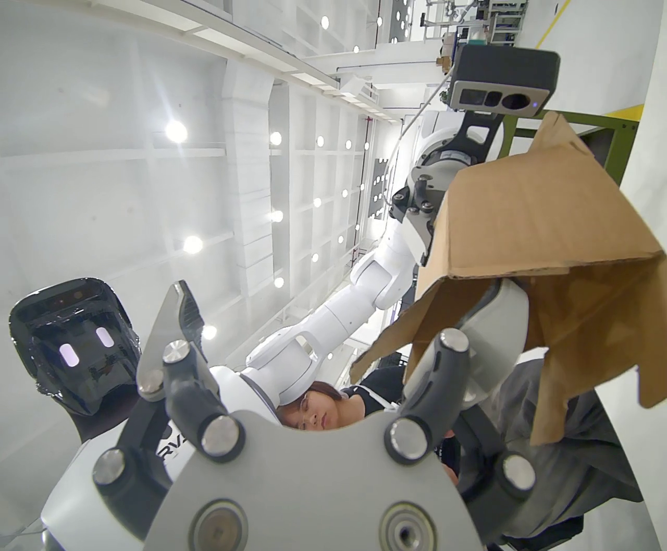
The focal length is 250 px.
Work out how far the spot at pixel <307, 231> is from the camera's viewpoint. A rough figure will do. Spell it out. Six hundred eight centimetres.
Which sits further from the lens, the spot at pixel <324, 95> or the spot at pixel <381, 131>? The spot at pixel <381, 131>.
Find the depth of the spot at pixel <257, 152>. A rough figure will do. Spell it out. Four hundred forty-seven centimetres.
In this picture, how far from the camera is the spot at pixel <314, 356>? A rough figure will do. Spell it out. Forty-nine centimetres.
